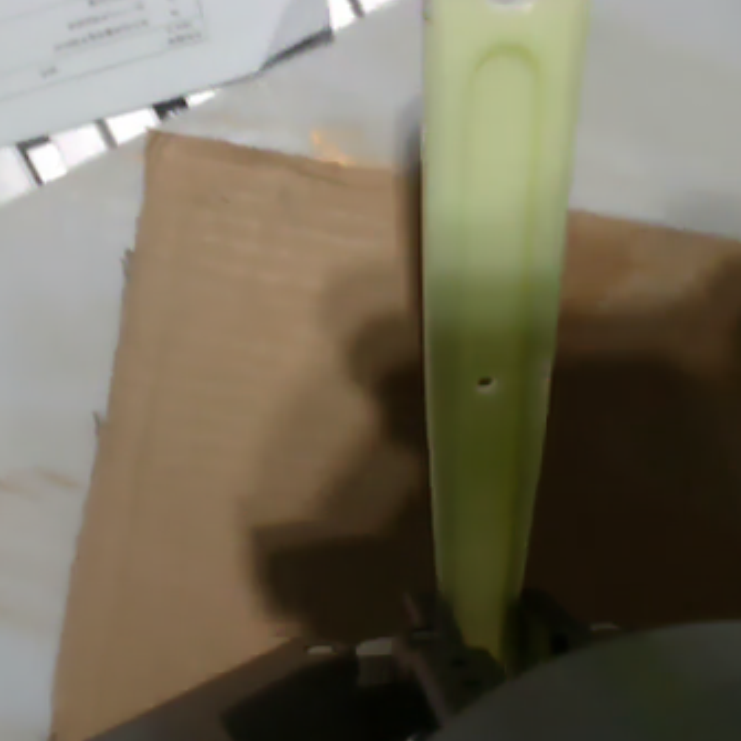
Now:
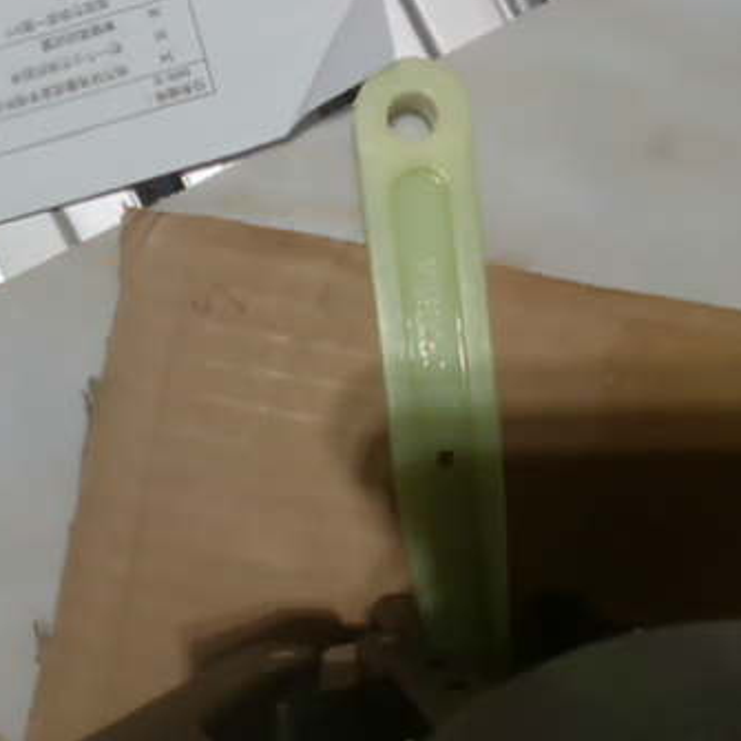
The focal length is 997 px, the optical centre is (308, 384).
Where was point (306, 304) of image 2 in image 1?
[271, 189]
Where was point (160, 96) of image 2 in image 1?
[170, 41]
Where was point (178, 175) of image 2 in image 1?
[183, 98]
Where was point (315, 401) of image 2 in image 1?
[277, 256]
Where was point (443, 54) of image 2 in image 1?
[366, 12]
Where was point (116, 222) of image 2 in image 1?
[141, 131]
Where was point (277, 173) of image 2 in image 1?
[252, 98]
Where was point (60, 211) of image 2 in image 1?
[102, 122]
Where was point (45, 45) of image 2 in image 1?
[90, 2]
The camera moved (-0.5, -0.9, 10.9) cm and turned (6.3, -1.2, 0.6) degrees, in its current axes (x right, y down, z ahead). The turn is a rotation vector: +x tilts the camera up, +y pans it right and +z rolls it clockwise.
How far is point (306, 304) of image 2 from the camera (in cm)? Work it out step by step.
Match in image 1: (271, 189)
Lens distortion: small
Corrected for the turn = (271, 189) rotated by (-6.3, 1.2, -0.6) degrees = (291, 301)
Parallax in x = 291 - 306 = -15 px
Pixels from centre = 291 - 308 = -17 px
Depth = (focal length * move right - pixels from centre * move ahead) / parallax = (997 * (-0.5) - (-17) * 10.9) / (-15) = (-498.5 - (-185.3)) / (-15) = -313.2 / (-15) = 20.9 cm
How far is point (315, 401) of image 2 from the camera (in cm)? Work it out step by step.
Match in image 1: (277, 256)
Lens distortion: small
Corrected for the turn = (277, 256) rotated by (-6.3, 1.2, -0.6) degrees = (297, 367)
Parallax in y = 367 - 401 = -34 px
Pixels from centre = 367 - 384 = -17 px
Depth = (focal length * move down - pixels from centre * move ahead) / parallax = (997 * (-0.9) - (-17) * 10.9) / (-34) = (-897.3 - (-185.3)) / (-34) = -712 / (-34) = 20.9 cm
